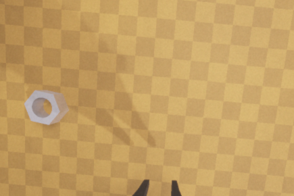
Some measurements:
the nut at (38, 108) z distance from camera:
16.2 cm
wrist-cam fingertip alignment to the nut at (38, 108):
left: 10.6 cm; up: 5.4 cm
